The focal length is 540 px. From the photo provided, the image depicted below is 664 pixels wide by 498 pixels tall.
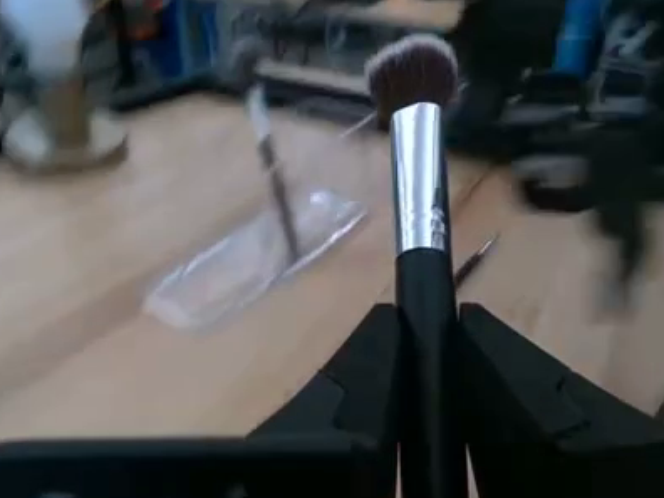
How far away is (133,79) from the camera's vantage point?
2.966 meters

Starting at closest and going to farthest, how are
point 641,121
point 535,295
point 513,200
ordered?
point 641,121, point 535,295, point 513,200

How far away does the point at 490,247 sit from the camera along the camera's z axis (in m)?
0.390

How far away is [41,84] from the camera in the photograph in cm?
46.3

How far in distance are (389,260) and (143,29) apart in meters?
3.067

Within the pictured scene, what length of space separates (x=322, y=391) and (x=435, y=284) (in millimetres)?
39

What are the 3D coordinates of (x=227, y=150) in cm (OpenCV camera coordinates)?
(-10.1, -9.7, 54.2)

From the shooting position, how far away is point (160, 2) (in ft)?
9.982

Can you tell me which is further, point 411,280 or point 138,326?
point 138,326

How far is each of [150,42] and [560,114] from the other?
10.682 feet

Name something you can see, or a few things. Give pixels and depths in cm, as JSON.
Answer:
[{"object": "black-handled makeup brush", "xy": [413, 185], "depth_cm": 11.4}]

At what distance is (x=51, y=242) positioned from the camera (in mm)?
388

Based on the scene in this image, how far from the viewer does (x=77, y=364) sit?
0.288 meters

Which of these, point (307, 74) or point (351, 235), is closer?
point (351, 235)

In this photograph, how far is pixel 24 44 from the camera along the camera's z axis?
442 mm

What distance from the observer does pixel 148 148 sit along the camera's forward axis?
54.0 centimetres

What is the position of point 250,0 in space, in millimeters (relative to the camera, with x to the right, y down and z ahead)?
(-290, -898, 1977)

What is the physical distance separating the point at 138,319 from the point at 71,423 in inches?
2.94
